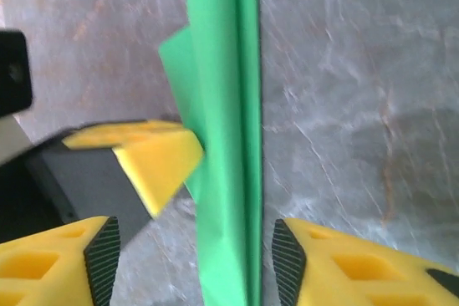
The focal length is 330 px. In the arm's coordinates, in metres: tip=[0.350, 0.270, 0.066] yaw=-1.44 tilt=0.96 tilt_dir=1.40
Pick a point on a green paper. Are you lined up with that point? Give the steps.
Green paper: at (211, 60)
Going straight down, the gripper lands at: (302, 186)
Gap right in the picture ≈ -0.036 m
Gap up in the picture ≈ 0.045 m
Picture right, in the arm's axes = (cos(yaw), sin(yaw)) = (cos(-1.44), sin(-1.44)) = (0.130, -0.991)
Picture up, in the arm's axes = (-sin(yaw), cos(yaw)) = (0.991, 0.130)
Move = gap right × picture right + gap up × picture up = -0.036 × (0.130, -0.991) + 0.045 × (0.991, 0.130) = (0.040, 0.042) m
New position = tip + move = (0.350, 0.270) + (0.040, 0.042) = (0.390, 0.312) m
Distance to move = √(0.040² + 0.042²) = 0.058 m
Lined up (within 0.02 m)? 0.058 ≥ 0.02, so no
